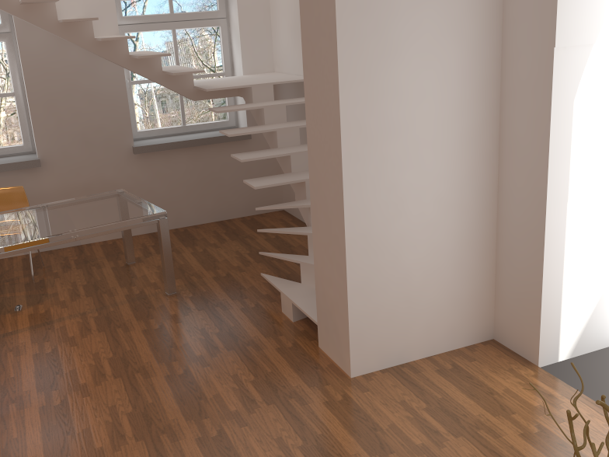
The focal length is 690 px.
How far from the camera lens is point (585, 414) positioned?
12.9 ft

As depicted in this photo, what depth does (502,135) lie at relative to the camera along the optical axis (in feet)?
14.4

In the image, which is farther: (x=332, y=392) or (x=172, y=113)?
(x=172, y=113)

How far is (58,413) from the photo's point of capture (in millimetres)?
4221

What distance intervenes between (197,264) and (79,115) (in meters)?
2.06

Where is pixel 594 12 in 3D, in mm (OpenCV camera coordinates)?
(1629, -1215, 3905)

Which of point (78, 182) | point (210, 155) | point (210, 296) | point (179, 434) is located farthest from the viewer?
point (210, 155)

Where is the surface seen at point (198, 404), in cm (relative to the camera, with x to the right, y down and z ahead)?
(-66, 109, 424)

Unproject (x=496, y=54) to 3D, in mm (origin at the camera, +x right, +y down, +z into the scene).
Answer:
(1182, -1072, 4262)

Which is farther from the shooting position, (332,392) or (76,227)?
(76,227)

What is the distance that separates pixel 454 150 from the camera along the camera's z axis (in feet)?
14.2

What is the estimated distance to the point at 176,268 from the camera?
6.59 metres

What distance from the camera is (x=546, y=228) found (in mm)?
4183

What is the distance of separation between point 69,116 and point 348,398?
177 inches

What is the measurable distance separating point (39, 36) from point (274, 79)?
2.37 m

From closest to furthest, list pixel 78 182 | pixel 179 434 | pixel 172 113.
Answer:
pixel 179 434, pixel 78 182, pixel 172 113

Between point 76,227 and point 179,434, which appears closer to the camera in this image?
point 179,434

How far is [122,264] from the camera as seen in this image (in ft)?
22.2

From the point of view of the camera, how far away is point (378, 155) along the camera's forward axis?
411 centimetres

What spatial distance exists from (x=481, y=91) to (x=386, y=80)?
0.68 metres

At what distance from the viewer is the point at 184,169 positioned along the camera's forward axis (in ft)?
25.3

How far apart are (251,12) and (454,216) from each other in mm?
4170

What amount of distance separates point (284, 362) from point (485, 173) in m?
1.83
